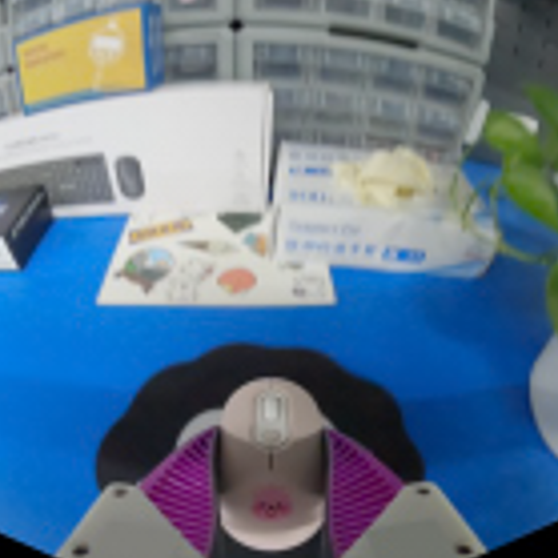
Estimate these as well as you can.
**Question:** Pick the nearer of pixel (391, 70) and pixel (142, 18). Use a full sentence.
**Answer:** Of pixel (391, 70) and pixel (142, 18), the camera is closer to pixel (142, 18).

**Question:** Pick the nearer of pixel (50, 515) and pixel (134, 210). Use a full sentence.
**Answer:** Of pixel (50, 515) and pixel (134, 210), the camera is closer to pixel (50, 515).

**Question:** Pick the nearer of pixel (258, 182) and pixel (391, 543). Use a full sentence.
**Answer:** Of pixel (258, 182) and pixel (391, 543), the camera is closer to pixel (391, 543).

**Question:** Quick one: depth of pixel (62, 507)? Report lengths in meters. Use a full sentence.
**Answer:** The depth of pixel (62, 507) is 0.162 m.

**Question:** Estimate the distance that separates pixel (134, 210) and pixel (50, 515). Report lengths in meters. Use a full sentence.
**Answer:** The direct distance between pixel (134, 210) and pixel (50, 515) works out to 0.321 m.

